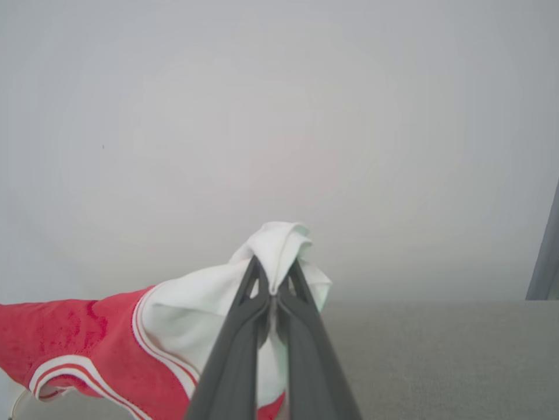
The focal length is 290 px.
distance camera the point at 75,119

approximately 542 mm

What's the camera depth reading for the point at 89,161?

approximately 597 mm

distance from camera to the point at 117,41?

approximately 440 mm

